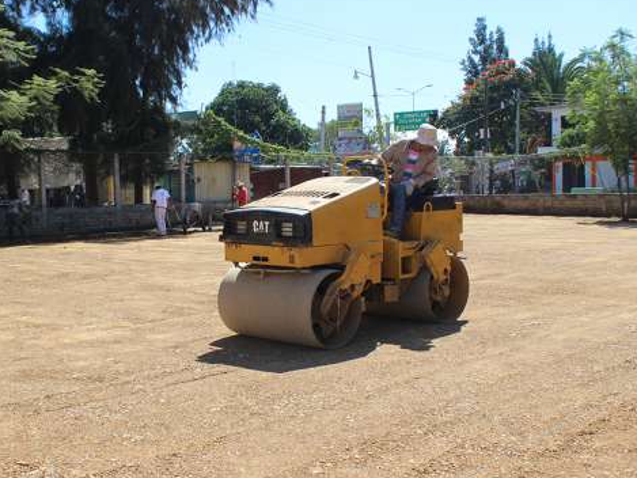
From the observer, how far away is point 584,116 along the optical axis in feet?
97.4

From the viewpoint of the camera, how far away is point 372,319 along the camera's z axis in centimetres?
910

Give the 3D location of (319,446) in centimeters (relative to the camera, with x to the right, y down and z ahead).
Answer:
(1, 128, 484)

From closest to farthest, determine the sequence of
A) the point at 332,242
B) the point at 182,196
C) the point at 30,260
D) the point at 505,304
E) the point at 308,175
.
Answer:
the point at 332,242, the point at 505,304, the point at 30,260, the point at 182,196, the point at 308,175

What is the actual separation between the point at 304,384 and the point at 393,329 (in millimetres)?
2519

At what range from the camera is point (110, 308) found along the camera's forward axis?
10041 millimetres

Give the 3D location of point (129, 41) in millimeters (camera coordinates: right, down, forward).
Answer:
(-6465, -6767, 26280)

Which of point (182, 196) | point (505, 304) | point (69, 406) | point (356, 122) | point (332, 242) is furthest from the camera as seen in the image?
point (356, 122)

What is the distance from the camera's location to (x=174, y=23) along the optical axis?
2671 centimetres

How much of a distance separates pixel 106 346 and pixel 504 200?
90.5 feet

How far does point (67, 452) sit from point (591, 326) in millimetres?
5919

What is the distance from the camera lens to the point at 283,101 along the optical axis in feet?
241

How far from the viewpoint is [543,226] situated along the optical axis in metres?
25.8

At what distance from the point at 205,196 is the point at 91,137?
186 inches

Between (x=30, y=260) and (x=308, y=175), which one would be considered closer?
(x=30, y=260)

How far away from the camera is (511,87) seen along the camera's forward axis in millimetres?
61772

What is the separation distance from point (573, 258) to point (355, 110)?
52.4 m

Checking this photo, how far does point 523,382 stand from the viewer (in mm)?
6287

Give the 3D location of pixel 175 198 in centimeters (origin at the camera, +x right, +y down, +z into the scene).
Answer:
(-518, -146, 2807)

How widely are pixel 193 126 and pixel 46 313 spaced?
21500 mm

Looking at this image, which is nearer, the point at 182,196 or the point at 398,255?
the point at 398,255

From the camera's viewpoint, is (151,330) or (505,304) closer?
(151,330)

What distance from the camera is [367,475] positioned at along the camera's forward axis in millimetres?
4379
